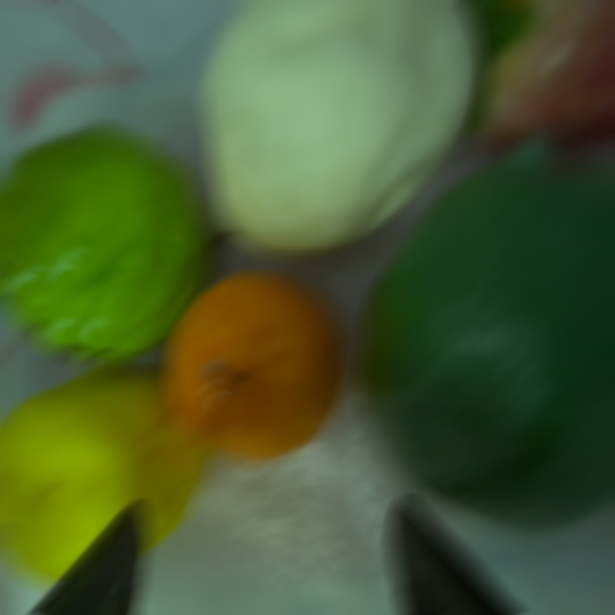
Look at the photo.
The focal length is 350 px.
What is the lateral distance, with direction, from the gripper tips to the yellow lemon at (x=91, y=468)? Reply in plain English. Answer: Something like 4.9 cm to the left.
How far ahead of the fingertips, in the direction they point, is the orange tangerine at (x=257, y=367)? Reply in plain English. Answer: Looks like 1.8 cm.
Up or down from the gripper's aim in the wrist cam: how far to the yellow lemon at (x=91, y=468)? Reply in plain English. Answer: Target offset 0.5 cm up.
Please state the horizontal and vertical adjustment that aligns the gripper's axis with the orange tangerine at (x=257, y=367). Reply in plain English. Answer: Go 0.0 cm to the left and 3.4 cm up.
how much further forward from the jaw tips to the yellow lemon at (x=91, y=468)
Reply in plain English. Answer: Close to 1.2 cm.
